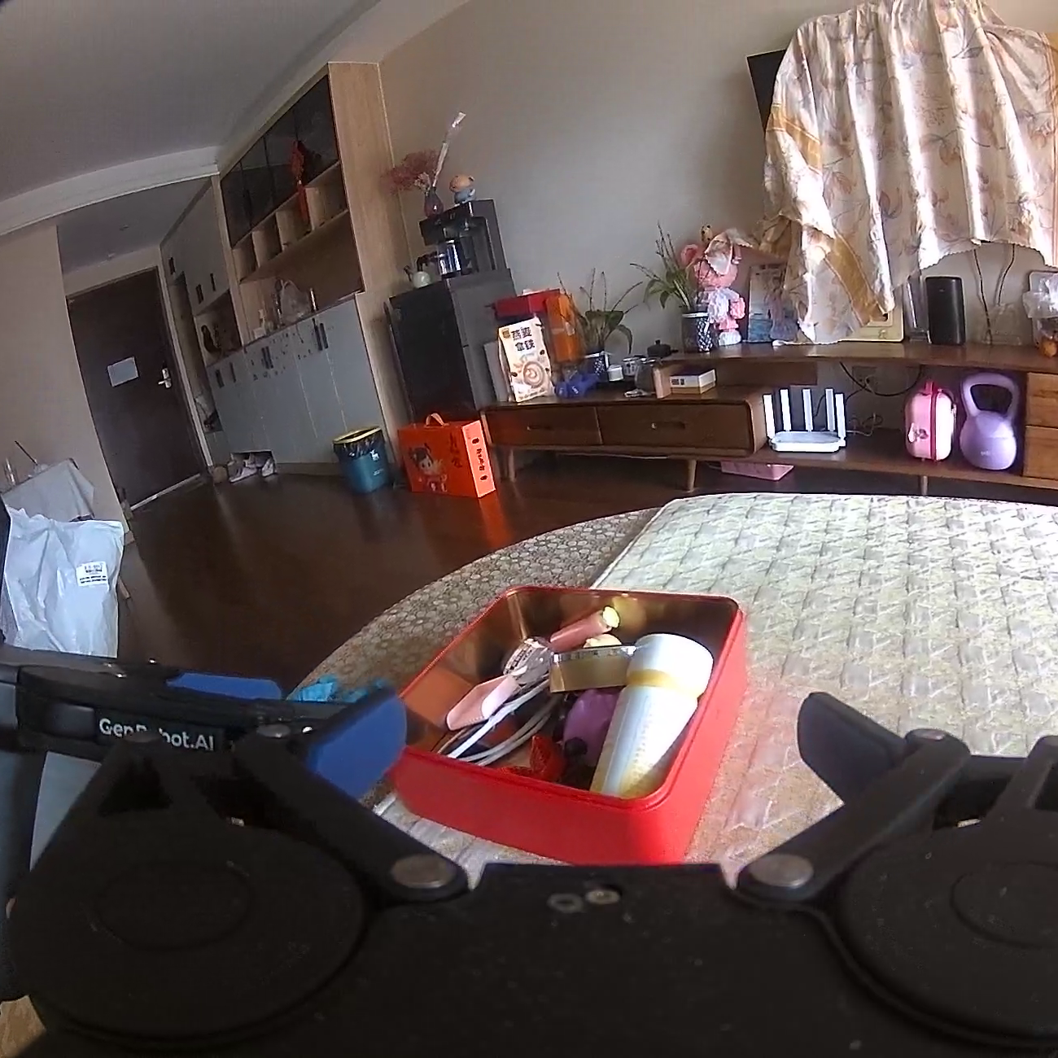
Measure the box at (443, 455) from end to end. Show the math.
Physical size ≈ 35.2 cm
Edge pixels: (434, 414), (452, 494)
Apparent size = √((452 - 434)² + (494 - 414)²) = 82 px
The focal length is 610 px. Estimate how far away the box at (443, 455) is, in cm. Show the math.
Depth = focal length · physical size / apparent size = 610 · 35.2 / 82 = 261.9 cm
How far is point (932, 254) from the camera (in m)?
1.416
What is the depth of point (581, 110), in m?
1.905
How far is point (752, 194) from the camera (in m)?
1.736
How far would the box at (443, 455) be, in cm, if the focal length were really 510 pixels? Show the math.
Depth = focal length · physical size / apparent size = 510 · 35.2 / 82 = 218.9 cm
